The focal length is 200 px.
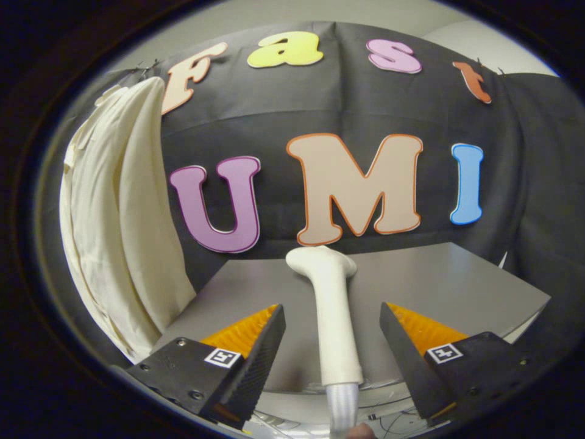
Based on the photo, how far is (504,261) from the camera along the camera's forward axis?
1.681 ft

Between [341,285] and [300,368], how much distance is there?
0.396 feet

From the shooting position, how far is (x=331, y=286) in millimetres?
210

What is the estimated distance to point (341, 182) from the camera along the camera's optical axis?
1.564 ft

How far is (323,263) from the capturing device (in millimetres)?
256

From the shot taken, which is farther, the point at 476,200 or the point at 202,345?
the point at 476,200

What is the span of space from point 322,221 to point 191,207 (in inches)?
14.92

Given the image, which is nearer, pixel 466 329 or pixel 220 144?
pixel 466 329

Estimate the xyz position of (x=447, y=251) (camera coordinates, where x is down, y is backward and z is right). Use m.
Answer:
(0.079, -0.333, 0.332)

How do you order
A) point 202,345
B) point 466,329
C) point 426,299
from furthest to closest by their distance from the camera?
point 426,299
point 466,329
point 202,345

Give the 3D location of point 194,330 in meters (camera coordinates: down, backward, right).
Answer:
(0.153, -0.192, -0.135)

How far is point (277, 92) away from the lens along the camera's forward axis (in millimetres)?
426

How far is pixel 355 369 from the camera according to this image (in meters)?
0.103

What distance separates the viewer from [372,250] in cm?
52.6

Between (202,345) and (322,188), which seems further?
(322,188)

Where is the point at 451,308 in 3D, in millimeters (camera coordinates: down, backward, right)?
(126, -160, 186)

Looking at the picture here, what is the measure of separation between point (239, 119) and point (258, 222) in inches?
12.50

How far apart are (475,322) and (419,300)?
0.289 feet

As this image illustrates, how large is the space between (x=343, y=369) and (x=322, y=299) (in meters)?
0.095

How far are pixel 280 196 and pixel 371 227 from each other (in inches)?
10.24

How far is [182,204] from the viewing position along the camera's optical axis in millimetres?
530

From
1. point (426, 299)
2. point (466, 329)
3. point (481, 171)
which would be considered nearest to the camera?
point (466, 329)

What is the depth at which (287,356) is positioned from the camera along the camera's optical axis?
0.149m
